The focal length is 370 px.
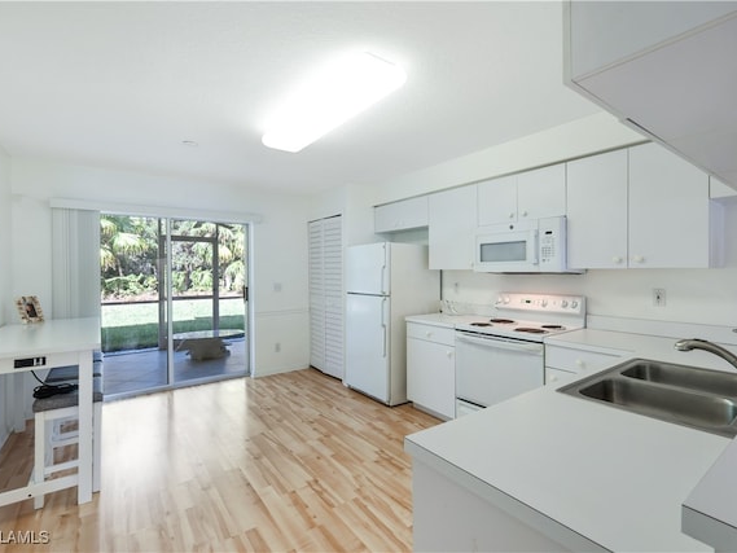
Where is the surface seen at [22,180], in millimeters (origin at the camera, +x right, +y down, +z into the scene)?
(-3112, -863, 3420)

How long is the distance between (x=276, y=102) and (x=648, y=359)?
2.40 metres

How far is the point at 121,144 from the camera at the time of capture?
3009mm

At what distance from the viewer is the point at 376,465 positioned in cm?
251

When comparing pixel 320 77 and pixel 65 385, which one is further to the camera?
pixel 65 385

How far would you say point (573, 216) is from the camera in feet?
8.55

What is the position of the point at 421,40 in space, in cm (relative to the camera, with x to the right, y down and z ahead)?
(24, -104, 165)

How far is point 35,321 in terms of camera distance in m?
3.25

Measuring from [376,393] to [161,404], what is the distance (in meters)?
2.14

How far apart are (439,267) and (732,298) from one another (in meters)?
2.04

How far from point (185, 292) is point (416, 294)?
2635mm

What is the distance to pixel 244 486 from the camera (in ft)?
7.53

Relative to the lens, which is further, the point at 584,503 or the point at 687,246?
the point at 687,246

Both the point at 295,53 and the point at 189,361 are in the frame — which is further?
the point at 189,361

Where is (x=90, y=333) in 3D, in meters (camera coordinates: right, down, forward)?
(-1.90, 0.39, 2.59)

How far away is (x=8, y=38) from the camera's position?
1.66 metres

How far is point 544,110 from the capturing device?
92.5 inches

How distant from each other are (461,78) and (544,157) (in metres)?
1.10

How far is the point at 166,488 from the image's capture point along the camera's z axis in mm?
2280

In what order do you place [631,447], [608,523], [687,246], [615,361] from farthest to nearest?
[687,246]
[615,361]
[631,447]
[608,523]

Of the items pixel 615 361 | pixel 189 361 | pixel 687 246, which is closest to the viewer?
pixel 615 361

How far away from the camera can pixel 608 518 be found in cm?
65

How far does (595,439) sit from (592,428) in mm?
77
